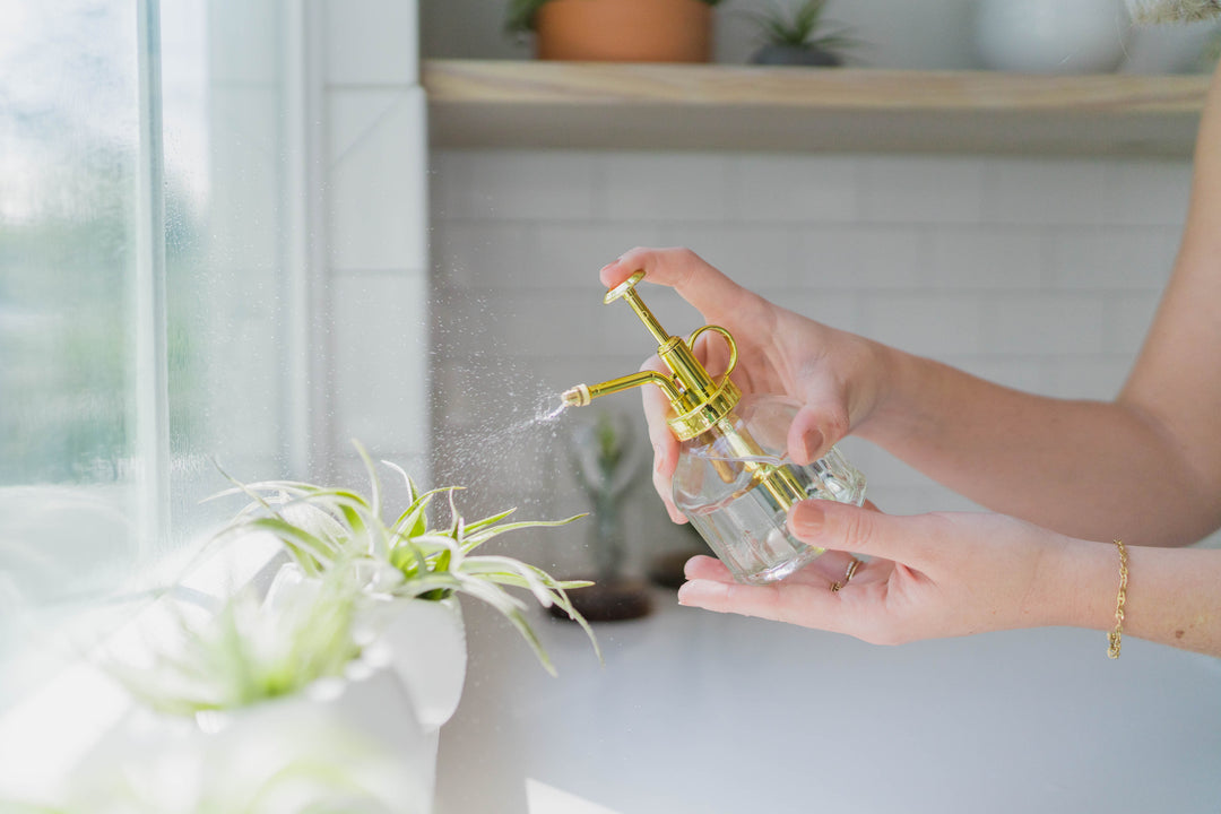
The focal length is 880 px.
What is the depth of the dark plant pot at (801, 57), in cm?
74.9
